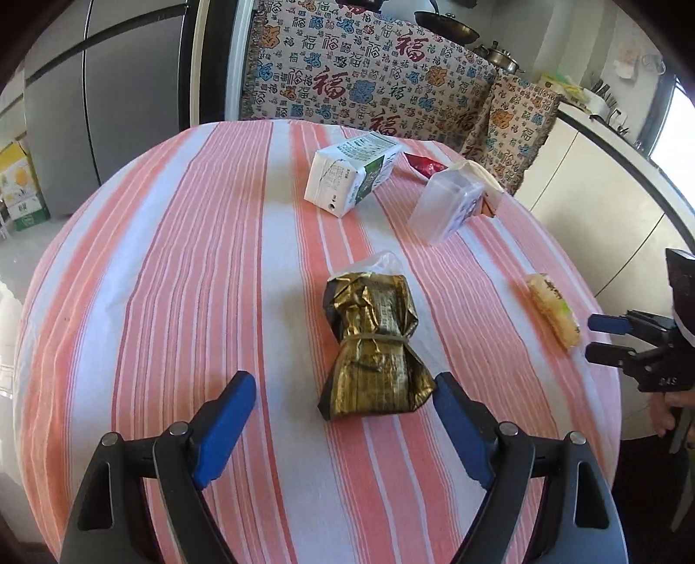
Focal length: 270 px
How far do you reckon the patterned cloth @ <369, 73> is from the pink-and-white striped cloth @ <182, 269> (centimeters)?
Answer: about 94.0cm
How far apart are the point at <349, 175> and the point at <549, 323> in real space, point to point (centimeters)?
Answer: about 21.8cm
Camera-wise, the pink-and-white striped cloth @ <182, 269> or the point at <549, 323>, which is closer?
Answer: the pink-and-white striped cloth @ <182, 269>
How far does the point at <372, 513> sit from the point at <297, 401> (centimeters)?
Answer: about 6.2cm
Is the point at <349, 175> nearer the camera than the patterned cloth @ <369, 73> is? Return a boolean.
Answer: true
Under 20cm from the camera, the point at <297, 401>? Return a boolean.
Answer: true
